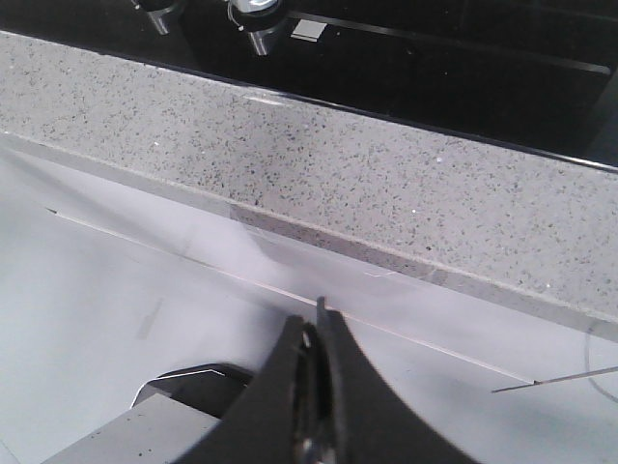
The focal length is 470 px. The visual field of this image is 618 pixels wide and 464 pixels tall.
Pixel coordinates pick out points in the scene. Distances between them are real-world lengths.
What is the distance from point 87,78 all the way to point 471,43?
0.288m

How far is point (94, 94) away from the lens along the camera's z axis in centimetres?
36.8

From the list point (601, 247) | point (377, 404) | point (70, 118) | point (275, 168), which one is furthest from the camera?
point (70, 118)

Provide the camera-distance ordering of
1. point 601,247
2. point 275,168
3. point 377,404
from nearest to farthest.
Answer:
1. point 377,404
2. point 601,247
3. point 275,168

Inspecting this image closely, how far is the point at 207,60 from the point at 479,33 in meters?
0.195

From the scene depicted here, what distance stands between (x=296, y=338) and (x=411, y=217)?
0.672ft

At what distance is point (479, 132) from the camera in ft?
0.987

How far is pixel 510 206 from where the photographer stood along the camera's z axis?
28.4cm

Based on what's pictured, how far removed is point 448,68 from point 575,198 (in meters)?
0.116

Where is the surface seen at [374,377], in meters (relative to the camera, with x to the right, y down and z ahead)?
(0.012, 0.027, 0.083)

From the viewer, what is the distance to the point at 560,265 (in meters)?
0.268

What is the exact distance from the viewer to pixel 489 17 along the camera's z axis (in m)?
0.331

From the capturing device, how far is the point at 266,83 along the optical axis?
0.342 meters

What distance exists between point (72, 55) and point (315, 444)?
0.396 metres

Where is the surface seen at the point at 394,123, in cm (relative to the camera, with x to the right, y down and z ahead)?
(5.9, -6.5, 31.8)

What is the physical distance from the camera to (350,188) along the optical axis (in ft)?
1.000

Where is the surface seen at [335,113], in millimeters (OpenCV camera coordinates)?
(20, -74, 328)

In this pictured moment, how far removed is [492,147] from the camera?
0.299m

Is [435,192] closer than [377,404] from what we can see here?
No

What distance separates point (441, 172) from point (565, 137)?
0.075 m

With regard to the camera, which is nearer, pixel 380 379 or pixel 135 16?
pixel 380 379

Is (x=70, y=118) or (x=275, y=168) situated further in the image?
(x=70, y=118)

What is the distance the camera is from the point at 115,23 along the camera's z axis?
1.276ft
